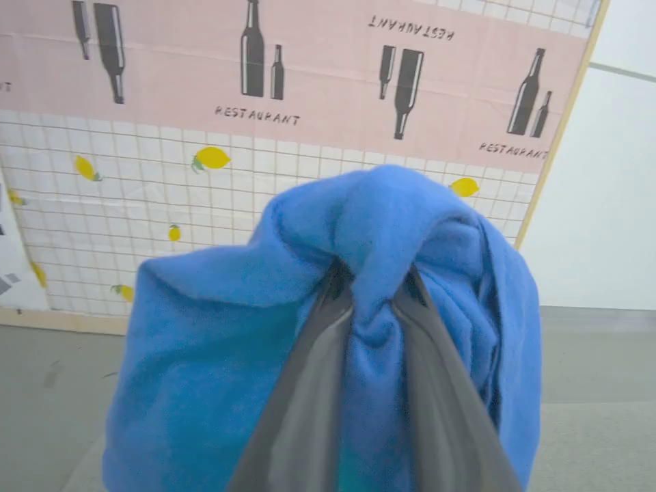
The distance from the camera to the surface at column 585, row 389 is 949 mm.
In camera coordinates, the surface at column 173, row 180 has a depth of 776 mm.
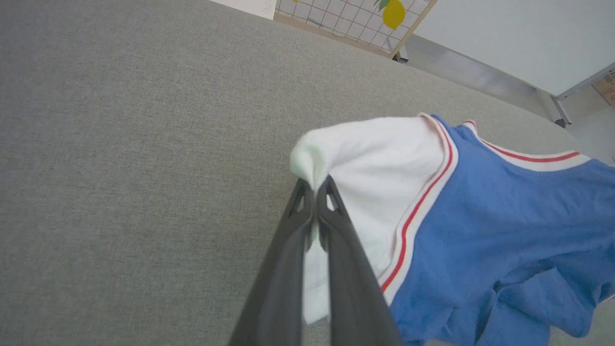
The distance from the camera to the surface at column 135, row 216 is 166 mm.
In camera coordinates, the surface at column 335, row 234 has a depth of 73 mm.
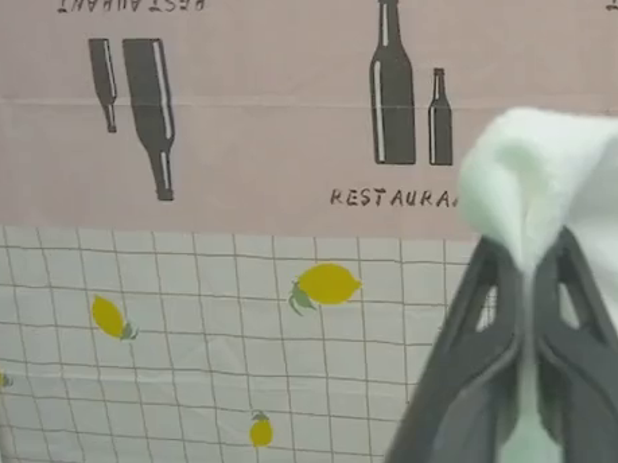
The distance from the camera to the lemon-and-bottle patterned screen at column 502, row 8 is 615 mm.
In camera coordinates, the surface at column 342, row 160 has a depth of 717 mm.
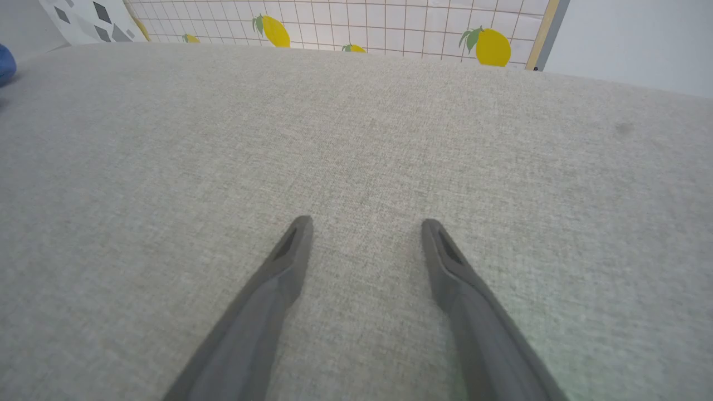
The distance from the camera to the surface at column 437, row 282 is 85 mm.
In camera coordinates, the lemon-patterned grid wall at column 489, row 48 has a depth of 629 mm.
